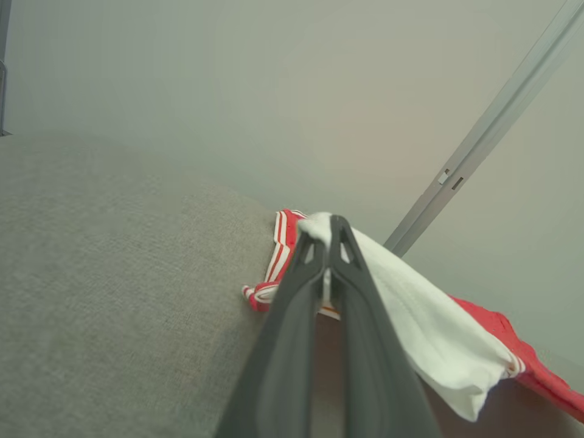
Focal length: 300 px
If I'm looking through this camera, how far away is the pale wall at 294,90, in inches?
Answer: Maybe 23.9 in.
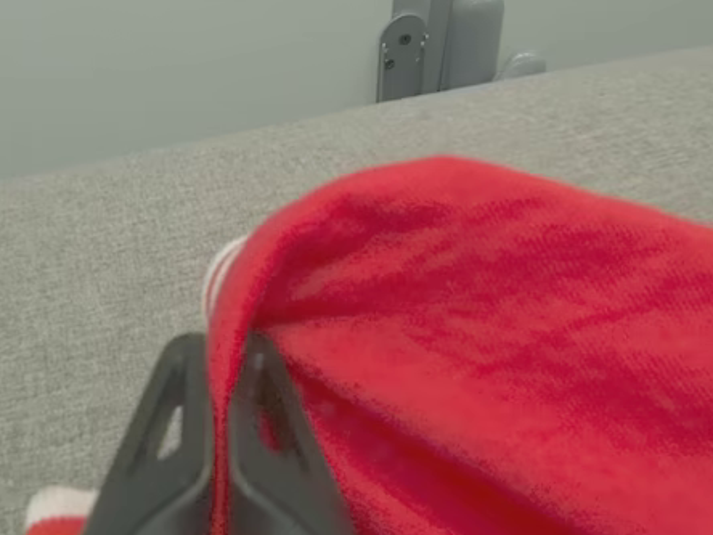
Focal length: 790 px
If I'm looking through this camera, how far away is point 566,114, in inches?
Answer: Maybe 11.0 in.
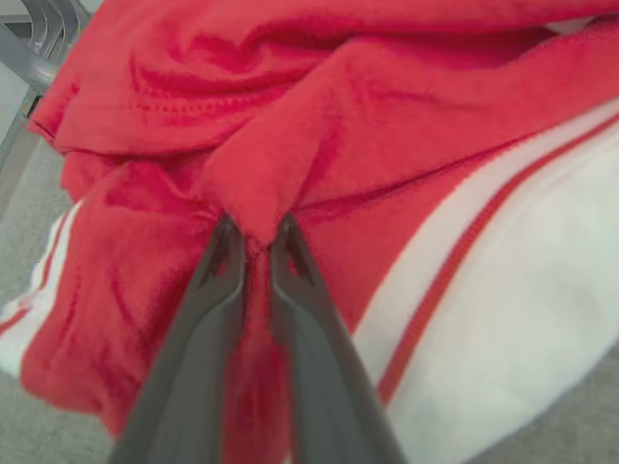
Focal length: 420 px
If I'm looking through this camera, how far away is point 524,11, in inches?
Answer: Maybe 4.3 in.
